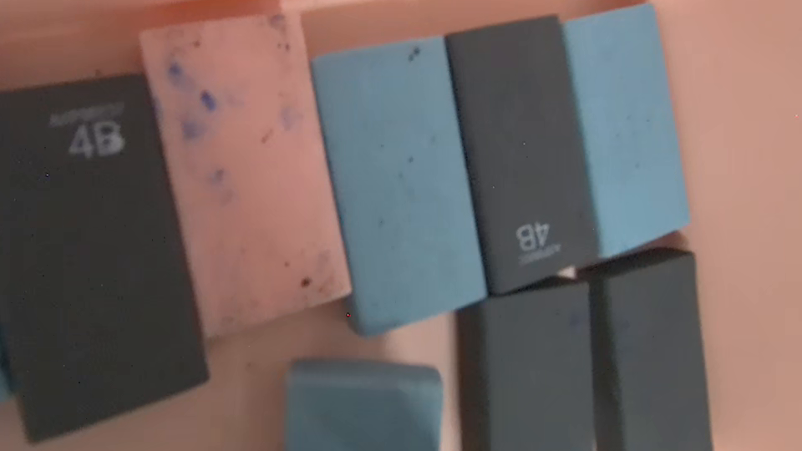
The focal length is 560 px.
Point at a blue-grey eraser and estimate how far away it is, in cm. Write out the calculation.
Position in the image: (388, 108)
Endpoints: (377, 46), (421, 319)
Size in pixels = sqrt((421 - 377)^2 + (319 - 46)^2) = 277 px
Actual size: about 4.4 cm
Depth = focal length * actual size / size in pixels = 560 * 4.4 / 277 = 8.9 cm
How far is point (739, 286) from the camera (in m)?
0.12
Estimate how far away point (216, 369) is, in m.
0.09
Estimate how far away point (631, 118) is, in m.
0.11
